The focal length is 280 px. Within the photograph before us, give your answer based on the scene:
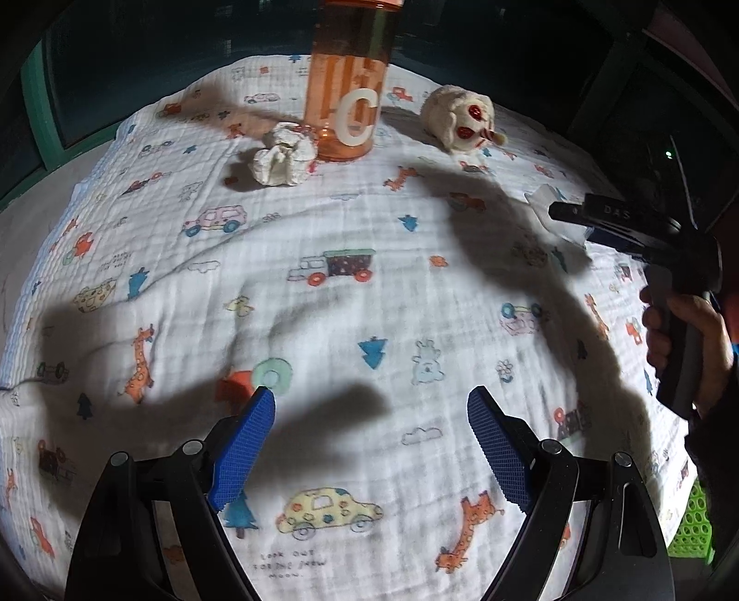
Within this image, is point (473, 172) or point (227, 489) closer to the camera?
point (227, 489)

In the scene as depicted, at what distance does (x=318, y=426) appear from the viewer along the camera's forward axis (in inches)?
5.18

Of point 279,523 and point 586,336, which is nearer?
point 279,523

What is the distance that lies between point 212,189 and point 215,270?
0.310ft

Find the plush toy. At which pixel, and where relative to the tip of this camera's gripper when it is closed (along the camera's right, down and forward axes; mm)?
(462, 116), offset (105, -255, 118)

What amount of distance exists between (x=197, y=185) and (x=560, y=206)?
329 mm

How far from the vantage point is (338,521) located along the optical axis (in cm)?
11.0

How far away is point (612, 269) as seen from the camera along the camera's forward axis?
0.257 meters

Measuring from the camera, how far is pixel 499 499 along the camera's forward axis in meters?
0.123

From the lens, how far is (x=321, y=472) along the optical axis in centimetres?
12.1

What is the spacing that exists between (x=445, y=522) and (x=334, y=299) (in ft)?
0.465

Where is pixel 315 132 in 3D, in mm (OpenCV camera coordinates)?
(-49, -165, 217)

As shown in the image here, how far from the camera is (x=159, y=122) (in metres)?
0.254

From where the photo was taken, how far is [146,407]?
115 millimetres

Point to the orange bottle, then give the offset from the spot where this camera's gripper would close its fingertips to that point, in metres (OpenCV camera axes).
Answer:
(347, 93), offset (-0.018, -0.217, 0.051)

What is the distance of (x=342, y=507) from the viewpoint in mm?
113

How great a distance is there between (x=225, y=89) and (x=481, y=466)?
1.727 feet

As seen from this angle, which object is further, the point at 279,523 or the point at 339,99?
the point at 339,99

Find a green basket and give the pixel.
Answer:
(691, 523)

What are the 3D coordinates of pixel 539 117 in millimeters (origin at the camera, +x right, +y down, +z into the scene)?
(420, -485, 480)

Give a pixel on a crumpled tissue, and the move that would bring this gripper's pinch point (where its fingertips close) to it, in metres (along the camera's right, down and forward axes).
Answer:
(284, 160), offset (-0.062, -0.149, 0.051)
